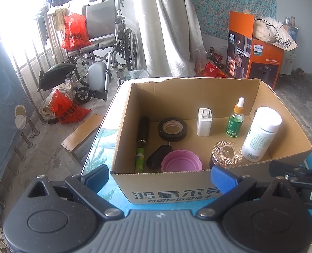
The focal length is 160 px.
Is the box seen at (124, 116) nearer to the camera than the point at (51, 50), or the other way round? The box seen at (124, 116).
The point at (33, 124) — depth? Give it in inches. 44.4 in.
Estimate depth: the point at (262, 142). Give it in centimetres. 25.3 cm.
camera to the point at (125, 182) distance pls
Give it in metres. 0.194 m.
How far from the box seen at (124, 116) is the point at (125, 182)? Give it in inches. 4.4 in.
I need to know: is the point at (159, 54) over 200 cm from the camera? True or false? False.
